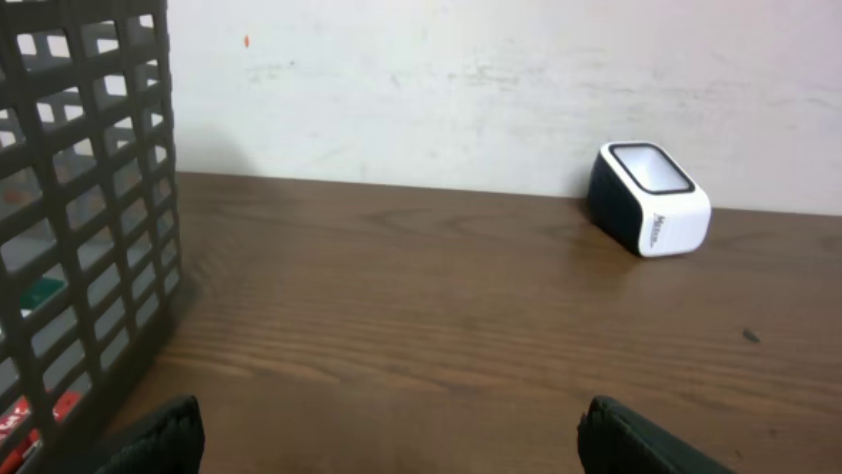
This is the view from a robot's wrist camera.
the basket at (53, 216) fingertip range	199 millimetres
